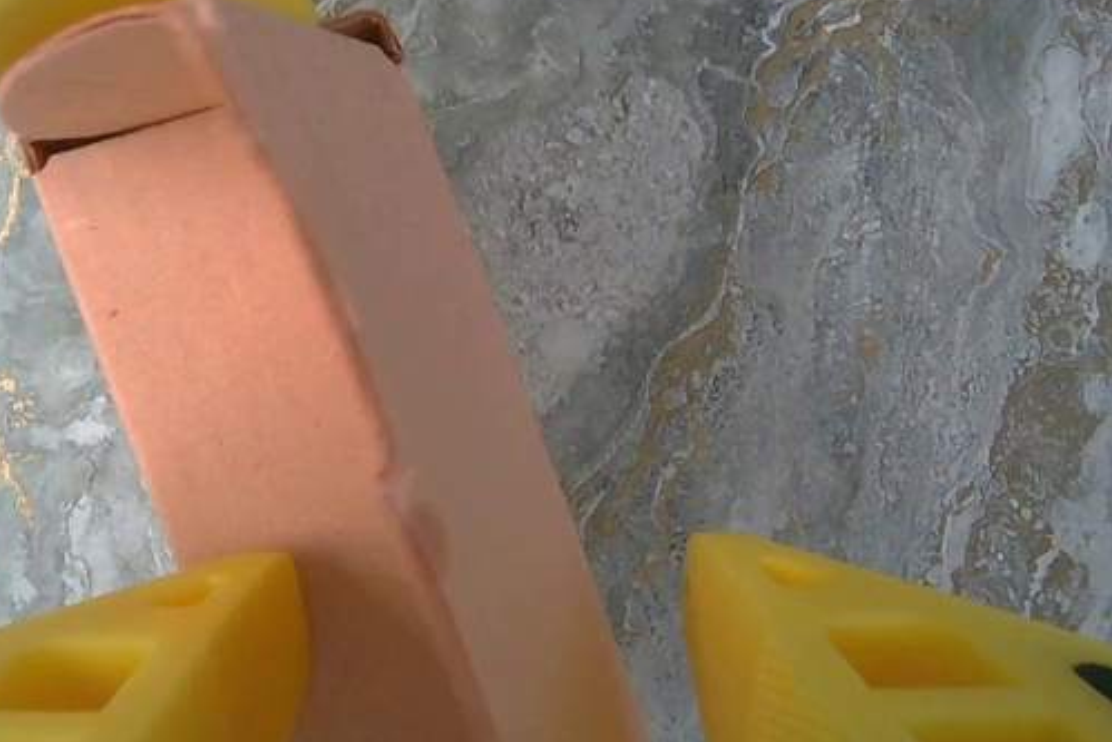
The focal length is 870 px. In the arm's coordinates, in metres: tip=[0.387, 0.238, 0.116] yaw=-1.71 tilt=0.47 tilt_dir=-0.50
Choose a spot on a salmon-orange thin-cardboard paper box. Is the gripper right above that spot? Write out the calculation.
Salmon-orange thin-cardboard paper box: pixel (266, 248)
Going straight down, the gripper lands at: (485, 579)
Gap right in the image ≈ -0.022 m
Gap up in the image ≈ 0.035 m
Image right, in the arm's axes = (cos(yaw), sin(yaw)) = (cos(-1.71), sin(-1.71)) = (-0.139, -0.990)
Image up, in the arm's axes = (-sin(yaw), cos(yaw)) = (0.990, -0.139)
Move = gap right × image right + gap up × image up = -0.022 × (-0.139, -0.990) + 0.035 × (0.990, -0.139) = (0.038, 0.017) m
Target = tip + move = (0.387, 0.238) + (0.038, 0.017) = (0.425, 0.255) m
Length of the move = √(0.038² + 0.017²) = 0.042 m
Lined up (within 0.02 m)? 0.042 ≥ 0.02, so no
